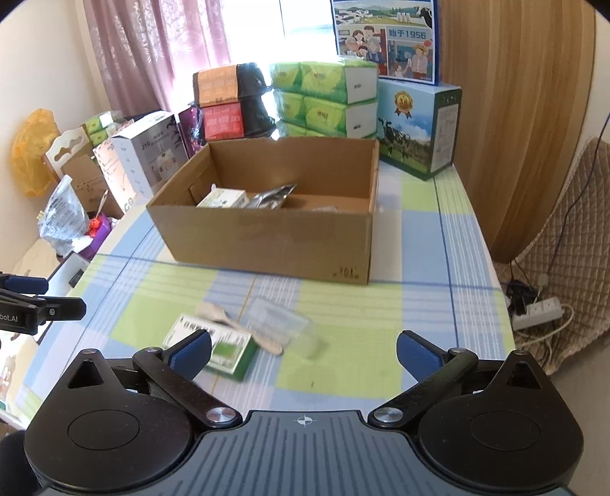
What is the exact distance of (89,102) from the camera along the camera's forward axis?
1.37 metres

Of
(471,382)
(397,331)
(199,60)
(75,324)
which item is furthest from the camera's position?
(199,60)

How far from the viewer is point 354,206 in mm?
527

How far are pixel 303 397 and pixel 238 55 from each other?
5.184ft

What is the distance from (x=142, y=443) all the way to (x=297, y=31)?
183.6cm

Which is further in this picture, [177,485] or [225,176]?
[225,176]

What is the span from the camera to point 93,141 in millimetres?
1146

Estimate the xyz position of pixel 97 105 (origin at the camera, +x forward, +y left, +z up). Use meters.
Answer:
(1.442, 1.534, 1.170)

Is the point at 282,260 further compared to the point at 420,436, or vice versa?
the point at 282,260

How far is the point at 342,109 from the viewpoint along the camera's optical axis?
1.573 ft

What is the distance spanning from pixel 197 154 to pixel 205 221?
0.20 metres

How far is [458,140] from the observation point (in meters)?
0.63

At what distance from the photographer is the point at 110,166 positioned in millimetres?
1042

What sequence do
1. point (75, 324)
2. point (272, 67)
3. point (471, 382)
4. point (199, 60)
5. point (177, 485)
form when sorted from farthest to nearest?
point (199, 60), point (272, 67), point (75, 324), point (471, 382), point (177, 485)

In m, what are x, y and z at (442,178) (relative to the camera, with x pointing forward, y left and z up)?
(0.572, -0.311, 0.193)

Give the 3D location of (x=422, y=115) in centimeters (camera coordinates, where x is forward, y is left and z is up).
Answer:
(47.0, -23.1, 29.2)

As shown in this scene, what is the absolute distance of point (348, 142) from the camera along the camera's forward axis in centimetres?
45.7

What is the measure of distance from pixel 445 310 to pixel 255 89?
1.892ft

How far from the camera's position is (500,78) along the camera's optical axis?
46.7cm

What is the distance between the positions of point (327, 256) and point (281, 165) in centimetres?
24.4

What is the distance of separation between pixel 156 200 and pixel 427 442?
1.532 ft

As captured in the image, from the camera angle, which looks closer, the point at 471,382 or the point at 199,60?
the point at 471,382

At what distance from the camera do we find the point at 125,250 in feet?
1.73
